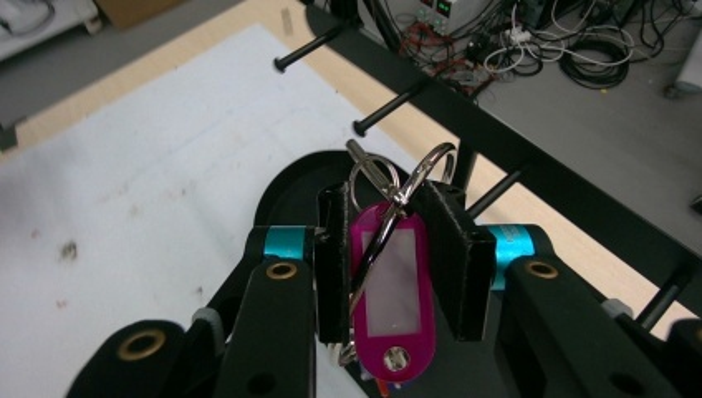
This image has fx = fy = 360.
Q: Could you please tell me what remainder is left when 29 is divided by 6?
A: A remainder of five
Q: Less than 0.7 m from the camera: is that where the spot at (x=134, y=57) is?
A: Nope
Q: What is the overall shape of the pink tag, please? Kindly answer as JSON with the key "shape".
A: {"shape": "rounded oblong"}
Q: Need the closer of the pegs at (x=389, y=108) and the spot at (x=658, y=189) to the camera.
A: the pegs at (x=389, y=108)
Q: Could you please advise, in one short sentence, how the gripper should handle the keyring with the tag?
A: Keep a firm but gentle grip on the tag so that it doesn't slip or crack.
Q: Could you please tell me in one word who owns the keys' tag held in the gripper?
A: Unknown
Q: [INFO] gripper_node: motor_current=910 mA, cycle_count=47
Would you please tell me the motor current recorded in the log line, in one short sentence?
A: The motor current recorded is 910 mA.
